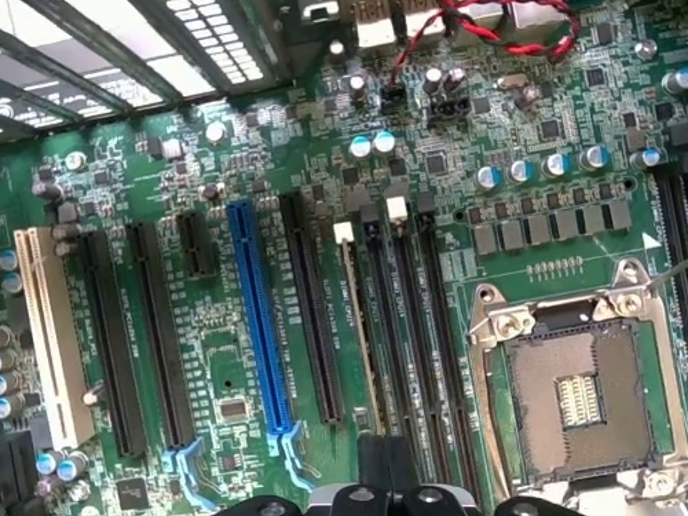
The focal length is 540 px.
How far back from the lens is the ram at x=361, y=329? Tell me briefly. Estimated at 0.211 m.
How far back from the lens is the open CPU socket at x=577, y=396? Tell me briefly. Estimated at 0.212 m.
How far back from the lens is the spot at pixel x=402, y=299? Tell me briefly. Estimated at 0.209 m.
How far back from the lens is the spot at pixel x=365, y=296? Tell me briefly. Estimated at 0.213 m.
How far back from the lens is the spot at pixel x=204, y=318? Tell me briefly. Estimated at 0.218 m.
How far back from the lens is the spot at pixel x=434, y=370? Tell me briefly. Estimated at 0.213 m.
